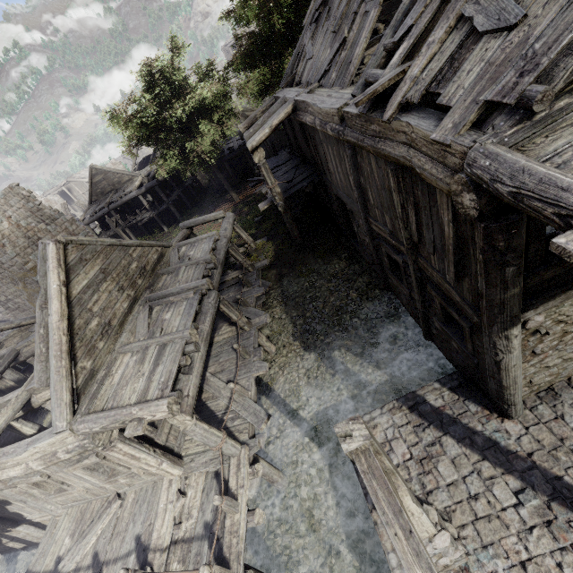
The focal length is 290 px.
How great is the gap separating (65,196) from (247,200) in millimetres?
50834

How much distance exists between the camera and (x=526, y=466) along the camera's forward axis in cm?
553

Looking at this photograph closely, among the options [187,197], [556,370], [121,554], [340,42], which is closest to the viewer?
[556,370]

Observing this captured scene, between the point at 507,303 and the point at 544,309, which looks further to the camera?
the point at 544,309

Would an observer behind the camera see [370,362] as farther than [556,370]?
Yes

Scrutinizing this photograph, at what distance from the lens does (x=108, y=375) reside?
25.4 ft

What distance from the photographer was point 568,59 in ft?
9.70

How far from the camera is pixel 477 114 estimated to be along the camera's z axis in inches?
139

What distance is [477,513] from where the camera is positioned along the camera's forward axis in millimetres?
5387

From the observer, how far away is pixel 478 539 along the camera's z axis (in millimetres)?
5148

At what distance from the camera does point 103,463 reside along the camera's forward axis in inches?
293

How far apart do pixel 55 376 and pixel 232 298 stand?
731 cm

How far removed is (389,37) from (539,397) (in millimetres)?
8535

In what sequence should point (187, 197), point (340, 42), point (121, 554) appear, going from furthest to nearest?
point (187, 197) → point (340, 42) → point (121, 554)

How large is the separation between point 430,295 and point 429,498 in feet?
14.2

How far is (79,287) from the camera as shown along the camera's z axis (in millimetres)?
8398

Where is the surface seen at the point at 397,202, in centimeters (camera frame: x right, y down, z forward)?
(230, -173, 591)

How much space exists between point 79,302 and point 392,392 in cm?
970

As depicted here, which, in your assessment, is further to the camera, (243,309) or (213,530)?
(243,309)

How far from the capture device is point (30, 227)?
2123 centimetres

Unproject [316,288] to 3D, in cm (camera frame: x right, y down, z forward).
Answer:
(137, 10, 1306)

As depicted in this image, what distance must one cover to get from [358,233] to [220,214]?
7.71m

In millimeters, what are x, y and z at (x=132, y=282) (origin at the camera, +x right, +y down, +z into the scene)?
(-5552, -146, 10359)
